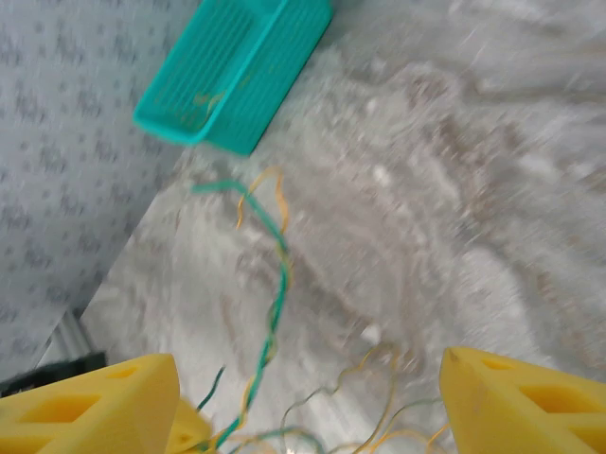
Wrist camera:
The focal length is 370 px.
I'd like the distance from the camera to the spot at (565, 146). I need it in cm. 33cm
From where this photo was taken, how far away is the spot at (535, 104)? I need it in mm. 357mm
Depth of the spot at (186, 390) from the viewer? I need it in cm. 47cm
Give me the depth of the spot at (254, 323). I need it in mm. 450mm
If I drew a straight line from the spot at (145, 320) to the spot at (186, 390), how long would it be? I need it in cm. 16cm
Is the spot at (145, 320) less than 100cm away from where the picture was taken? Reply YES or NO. YES
